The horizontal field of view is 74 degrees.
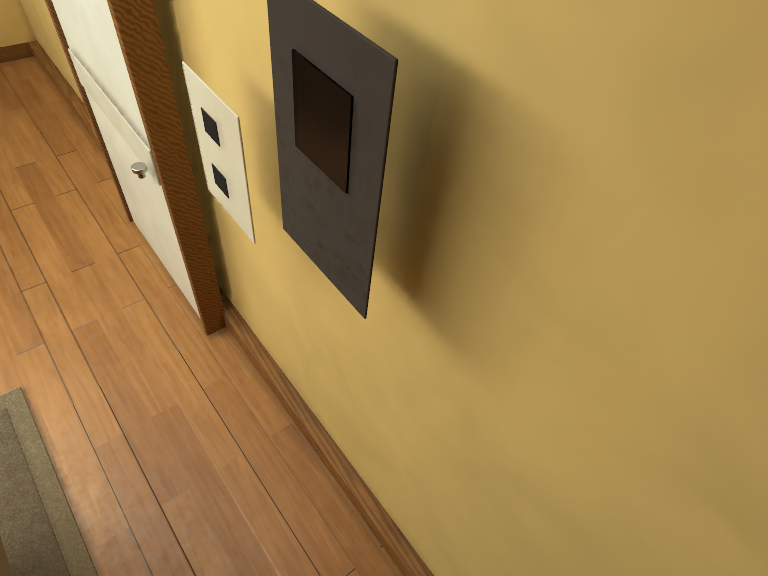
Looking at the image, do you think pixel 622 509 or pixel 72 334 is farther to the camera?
pixel 72 334

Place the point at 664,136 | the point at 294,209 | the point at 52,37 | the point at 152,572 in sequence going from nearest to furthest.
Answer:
the point at 664,136 → the point at 294,209 → the point at 152,572 → the point at 52,37

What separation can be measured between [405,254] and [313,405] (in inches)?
54.85

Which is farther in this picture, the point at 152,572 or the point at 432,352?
the point at 152,572

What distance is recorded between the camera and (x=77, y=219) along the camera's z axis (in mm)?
3188

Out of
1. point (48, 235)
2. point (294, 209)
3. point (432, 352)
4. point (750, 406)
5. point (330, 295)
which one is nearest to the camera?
point (750, 406)

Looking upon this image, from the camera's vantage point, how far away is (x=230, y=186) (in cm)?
137.8

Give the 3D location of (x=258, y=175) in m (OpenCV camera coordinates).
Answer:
(-0.400, -0.358, 1.635)

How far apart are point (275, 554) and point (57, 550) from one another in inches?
33.34

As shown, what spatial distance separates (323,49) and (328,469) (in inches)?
78.26

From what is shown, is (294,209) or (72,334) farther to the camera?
(72,334)

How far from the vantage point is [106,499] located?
218.1cm

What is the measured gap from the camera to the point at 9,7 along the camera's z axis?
400.9 cm

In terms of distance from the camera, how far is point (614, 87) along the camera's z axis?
60.6 centimetres

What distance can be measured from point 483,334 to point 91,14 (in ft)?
5.773

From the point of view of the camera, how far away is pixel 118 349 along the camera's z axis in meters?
2.641

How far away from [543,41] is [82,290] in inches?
114.59

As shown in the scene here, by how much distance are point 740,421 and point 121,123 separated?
2.276m

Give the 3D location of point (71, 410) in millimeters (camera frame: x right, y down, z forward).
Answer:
(-1468, 575, 2412)

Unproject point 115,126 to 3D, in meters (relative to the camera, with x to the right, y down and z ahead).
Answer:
(-1.172, -0.705, 2.241)

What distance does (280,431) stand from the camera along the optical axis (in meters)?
2.448

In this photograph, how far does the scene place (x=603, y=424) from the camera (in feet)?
2.865

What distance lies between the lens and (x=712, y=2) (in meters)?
0.495
